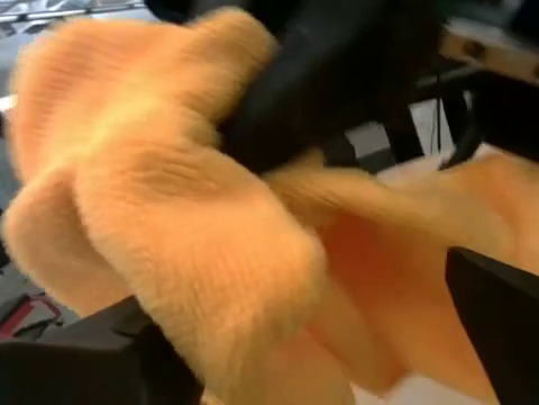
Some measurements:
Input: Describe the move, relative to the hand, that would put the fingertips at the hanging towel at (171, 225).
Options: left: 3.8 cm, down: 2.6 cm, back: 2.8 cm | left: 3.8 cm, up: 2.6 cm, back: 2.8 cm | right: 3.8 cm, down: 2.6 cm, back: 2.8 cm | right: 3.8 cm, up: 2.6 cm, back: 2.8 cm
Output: left: 3.8 cm, up: 2.6 cm, back: 2.8 cm
